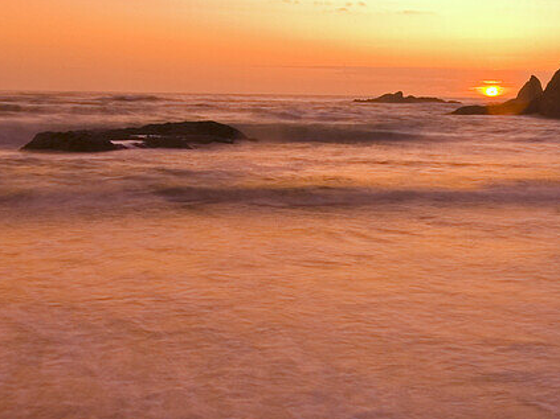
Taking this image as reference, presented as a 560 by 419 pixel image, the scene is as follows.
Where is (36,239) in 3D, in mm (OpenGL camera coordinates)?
(-2499, -347, -9164)

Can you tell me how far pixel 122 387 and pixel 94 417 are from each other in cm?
38

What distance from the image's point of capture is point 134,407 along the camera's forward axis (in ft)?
12.8

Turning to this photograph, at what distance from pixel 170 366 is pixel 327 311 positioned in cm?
139

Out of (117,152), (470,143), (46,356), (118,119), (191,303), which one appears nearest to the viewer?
(46,356)

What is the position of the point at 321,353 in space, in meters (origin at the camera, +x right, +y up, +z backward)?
(0.24, -0.82, -4.56)

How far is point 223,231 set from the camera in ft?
31.3

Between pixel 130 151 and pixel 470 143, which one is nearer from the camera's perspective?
pixel 130 151

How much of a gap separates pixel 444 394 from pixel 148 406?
1387 mm

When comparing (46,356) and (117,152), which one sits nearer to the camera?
(46,356)

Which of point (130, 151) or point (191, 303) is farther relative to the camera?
point (130, 151)

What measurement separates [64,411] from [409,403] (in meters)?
1.59

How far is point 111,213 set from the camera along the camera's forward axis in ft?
36.5

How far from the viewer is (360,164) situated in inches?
818

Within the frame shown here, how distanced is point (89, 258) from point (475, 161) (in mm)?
15268

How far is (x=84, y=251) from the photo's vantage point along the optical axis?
27.1 feet

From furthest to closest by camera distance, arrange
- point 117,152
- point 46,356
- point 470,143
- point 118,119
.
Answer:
1. point 118,119
2. point 470,143
3. point 117,152
4. point 46,356

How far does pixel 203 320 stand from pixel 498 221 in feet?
19.8

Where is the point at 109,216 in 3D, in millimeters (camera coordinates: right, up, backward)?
(-2106, -109, -10916)

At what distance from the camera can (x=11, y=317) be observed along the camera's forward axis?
5.69 m

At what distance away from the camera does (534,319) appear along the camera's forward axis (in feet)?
16.5

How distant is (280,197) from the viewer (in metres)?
13.2

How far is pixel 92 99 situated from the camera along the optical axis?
2595 inches
